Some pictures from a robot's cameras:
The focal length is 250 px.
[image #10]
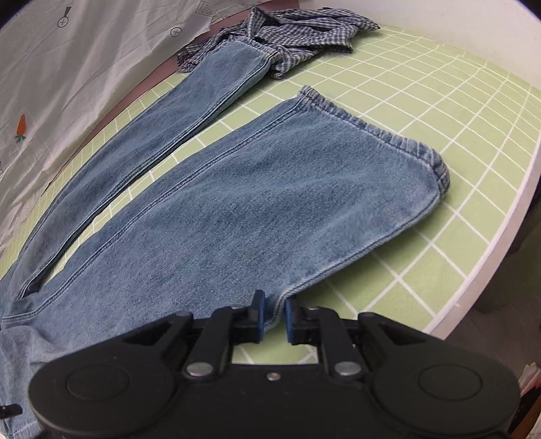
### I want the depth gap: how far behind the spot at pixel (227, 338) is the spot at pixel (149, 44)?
333 millimeters

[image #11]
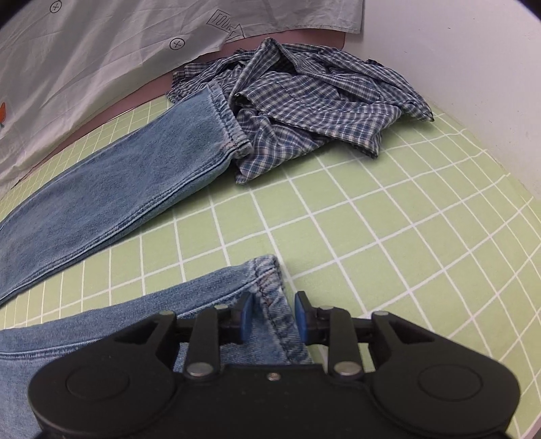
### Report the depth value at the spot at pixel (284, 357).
134 millimeters

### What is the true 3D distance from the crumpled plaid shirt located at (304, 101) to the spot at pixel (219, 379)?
306 millimeters

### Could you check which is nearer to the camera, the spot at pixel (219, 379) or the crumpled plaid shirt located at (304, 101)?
the spot at pixel (219, 379)

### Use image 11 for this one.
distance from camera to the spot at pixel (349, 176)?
232 millimeters

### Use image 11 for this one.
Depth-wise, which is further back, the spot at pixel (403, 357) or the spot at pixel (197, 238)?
the spot at pixel (197, 238)

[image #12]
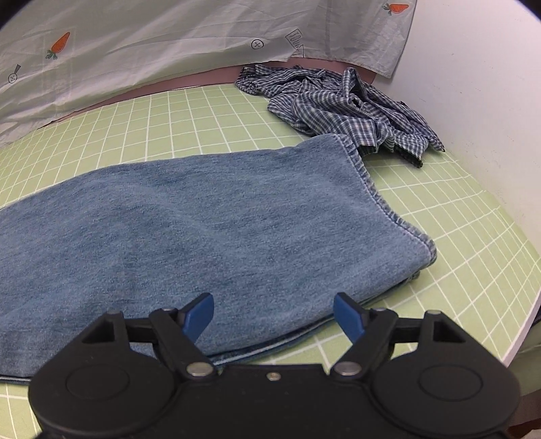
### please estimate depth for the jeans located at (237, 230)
232 millimeters

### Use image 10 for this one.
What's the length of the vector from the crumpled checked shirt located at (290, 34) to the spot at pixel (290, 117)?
271 millimeters

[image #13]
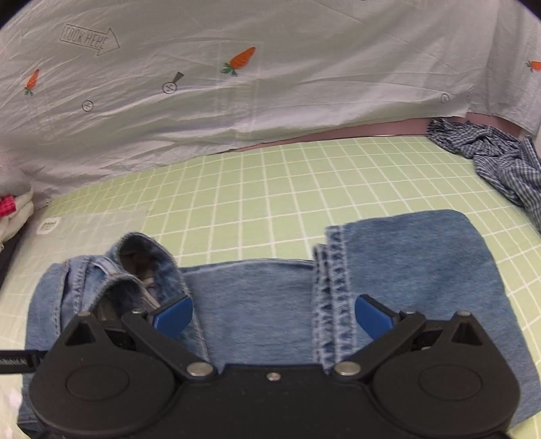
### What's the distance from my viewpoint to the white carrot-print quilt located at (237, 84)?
402 millimeters

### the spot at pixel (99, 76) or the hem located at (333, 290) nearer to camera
the hem located at (333, 290)

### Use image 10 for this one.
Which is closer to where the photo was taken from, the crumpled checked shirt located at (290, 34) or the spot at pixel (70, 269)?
the spot at pixel (70, 269)

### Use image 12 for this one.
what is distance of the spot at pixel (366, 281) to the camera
193 millimeters

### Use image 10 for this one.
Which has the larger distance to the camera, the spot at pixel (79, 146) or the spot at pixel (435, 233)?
the spot at pixel (79, 146)

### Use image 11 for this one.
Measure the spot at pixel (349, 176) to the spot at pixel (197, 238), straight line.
150 millimeters

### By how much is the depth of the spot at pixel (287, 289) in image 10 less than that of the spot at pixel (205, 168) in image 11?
68 millimeters

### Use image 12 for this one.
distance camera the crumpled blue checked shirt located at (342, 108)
307 millimeters

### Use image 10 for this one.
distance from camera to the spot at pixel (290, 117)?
258 millimeters

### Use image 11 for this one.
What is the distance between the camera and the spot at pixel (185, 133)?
229 millimeters

